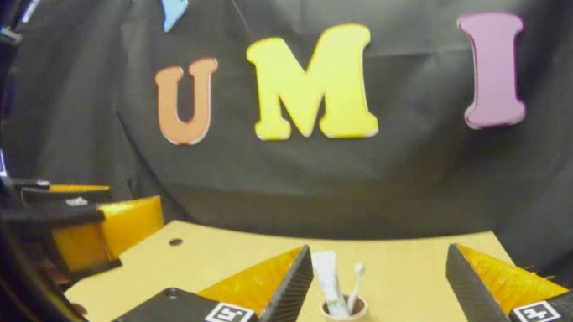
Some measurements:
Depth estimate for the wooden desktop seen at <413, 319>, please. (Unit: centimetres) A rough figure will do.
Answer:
about 41 cm
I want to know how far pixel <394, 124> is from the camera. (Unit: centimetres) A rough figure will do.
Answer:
about 67 cm
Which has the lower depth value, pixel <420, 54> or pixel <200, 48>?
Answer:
pixel <420, 54>
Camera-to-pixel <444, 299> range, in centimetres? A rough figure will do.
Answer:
about 43 cm
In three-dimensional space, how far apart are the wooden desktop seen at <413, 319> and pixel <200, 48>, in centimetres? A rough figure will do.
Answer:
about 112 cm
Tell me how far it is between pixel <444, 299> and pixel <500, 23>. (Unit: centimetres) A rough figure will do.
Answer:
about 79 cm
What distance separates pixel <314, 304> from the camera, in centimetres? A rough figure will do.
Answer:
about 52 cm
